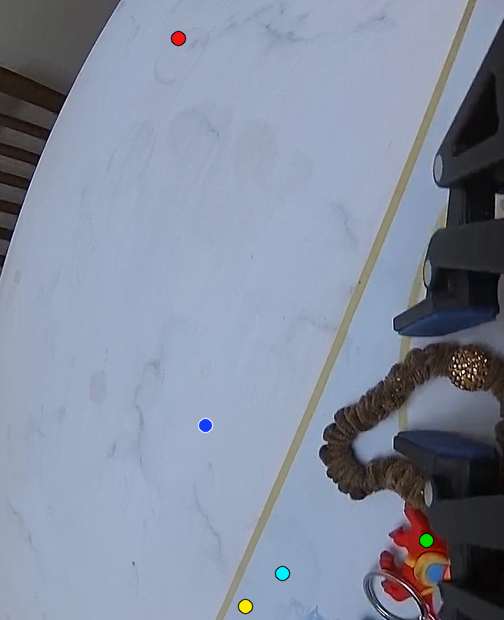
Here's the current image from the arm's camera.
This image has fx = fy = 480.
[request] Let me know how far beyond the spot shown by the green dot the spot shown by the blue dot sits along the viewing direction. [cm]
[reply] About 7.9 cm.
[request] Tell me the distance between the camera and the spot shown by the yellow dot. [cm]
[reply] About 19.0 cm.
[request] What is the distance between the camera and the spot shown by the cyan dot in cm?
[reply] About 18.1 cm.
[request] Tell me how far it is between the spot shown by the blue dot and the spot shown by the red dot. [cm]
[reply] About 23.8 cm.
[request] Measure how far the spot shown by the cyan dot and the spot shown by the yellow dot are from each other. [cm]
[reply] About 3.0 cm.
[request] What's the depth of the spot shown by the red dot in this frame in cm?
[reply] About 27.3 cm.
